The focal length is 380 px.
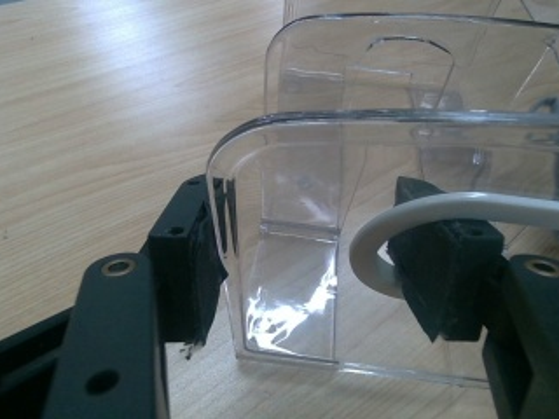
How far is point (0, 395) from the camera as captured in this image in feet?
0.201

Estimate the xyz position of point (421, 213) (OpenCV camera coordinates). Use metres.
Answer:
(0.033, 0.001, 0.086)

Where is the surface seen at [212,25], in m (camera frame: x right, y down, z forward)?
(-0.064, -0.176, 0.362)

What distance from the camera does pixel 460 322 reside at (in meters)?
0.083

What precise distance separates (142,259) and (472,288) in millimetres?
70

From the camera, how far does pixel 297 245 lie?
0.710ft

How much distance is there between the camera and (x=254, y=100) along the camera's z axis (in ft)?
0.967

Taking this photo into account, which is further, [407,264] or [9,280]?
[9,280]

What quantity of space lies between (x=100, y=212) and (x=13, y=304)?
0.213 feet

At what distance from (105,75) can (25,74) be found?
0.064 meters

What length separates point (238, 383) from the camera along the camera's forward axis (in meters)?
0.172

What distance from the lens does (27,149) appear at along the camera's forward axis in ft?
0.842

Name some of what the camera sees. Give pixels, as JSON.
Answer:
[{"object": "white cable", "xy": [481, 210]}]

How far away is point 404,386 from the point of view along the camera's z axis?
172 mm

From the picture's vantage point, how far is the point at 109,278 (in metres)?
0.073

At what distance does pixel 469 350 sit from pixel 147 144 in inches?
9.07

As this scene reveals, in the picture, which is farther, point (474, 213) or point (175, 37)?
point (175, 37)

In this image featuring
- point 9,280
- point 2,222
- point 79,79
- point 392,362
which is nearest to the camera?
point 392,362
